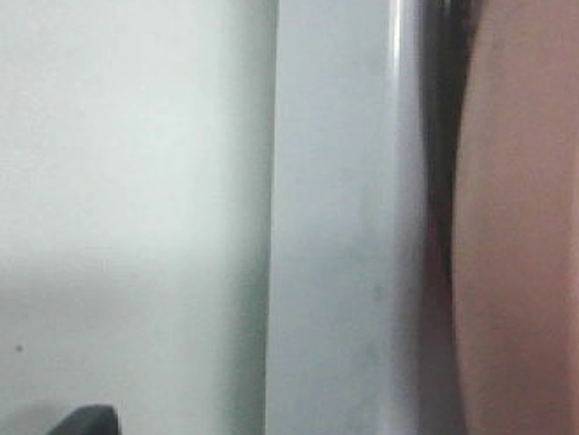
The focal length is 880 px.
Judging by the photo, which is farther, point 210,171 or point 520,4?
point 210,171

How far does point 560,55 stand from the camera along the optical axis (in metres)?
0.09

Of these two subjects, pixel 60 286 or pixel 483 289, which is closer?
pixel 483 289

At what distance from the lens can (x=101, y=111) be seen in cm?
14.5

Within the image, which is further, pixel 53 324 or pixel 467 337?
pixel 53 324

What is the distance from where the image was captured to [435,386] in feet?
0.40

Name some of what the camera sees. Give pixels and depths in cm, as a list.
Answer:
- plate [534,275]: 8.9 cm

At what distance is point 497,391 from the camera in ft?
0.32

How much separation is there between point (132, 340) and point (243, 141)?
0.133ft

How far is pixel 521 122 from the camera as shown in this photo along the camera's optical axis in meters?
0.09

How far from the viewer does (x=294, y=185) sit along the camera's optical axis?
0.441 ft

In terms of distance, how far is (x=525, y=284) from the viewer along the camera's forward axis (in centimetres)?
9.0

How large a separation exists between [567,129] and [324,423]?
6.2cm

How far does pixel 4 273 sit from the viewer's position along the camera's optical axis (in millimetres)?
137

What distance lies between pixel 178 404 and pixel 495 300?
77 millimetres

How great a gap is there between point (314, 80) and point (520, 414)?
0.194 feet

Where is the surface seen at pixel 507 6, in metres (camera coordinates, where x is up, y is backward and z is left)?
(0.023, -0.097, -0.024)

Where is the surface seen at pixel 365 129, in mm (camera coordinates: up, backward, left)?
(12, -120, -10)
